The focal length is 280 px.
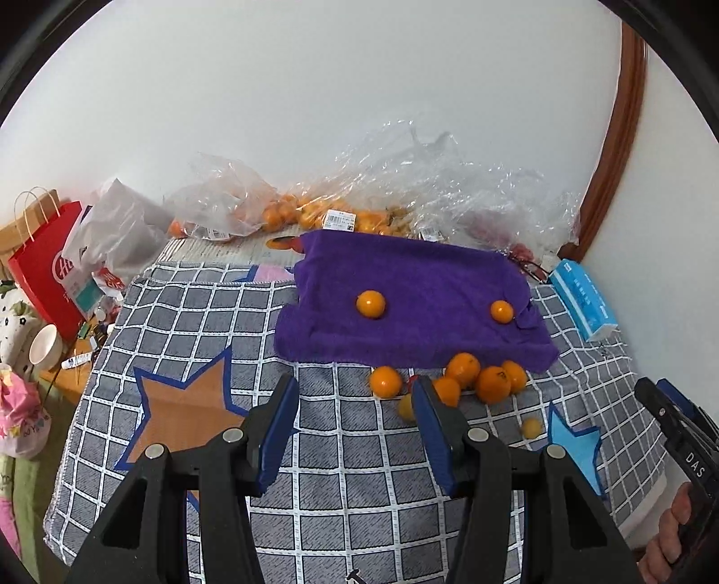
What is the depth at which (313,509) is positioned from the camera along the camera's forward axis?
0.185 metres

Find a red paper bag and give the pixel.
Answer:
[49,273]

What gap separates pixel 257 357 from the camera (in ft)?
0.940

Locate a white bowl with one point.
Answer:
[45, 345]

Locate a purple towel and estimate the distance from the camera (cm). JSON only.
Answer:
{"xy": [418, 287], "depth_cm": 39.8}

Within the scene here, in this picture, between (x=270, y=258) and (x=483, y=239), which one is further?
(x=483, y=239)

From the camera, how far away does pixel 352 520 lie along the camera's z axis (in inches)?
7.22

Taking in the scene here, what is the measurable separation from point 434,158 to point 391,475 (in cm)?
49.0

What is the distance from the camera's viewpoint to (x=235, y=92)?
13.51 inches

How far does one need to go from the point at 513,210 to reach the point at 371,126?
292 mm

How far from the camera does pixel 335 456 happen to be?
8.85 inches

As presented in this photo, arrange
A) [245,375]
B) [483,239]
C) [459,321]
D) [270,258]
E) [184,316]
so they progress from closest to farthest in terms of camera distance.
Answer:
[245,375]
[184,316]
[459,321]
[270,258]
[483,239]

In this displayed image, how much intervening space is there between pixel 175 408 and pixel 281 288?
0.676ft

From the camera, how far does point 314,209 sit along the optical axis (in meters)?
0.461

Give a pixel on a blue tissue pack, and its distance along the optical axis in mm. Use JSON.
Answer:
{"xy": [583, 300], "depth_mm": 366}

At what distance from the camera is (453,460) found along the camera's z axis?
6.8 centimetres

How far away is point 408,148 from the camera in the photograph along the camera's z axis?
0.390 meters

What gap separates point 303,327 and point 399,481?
175 millimetres

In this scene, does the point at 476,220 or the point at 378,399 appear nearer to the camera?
the point at 378,399

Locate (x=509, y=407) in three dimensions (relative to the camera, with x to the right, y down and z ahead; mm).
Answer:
(185, 113, 279)

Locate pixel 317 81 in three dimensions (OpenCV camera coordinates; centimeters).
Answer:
(-6.5, -40.2, 35.1)
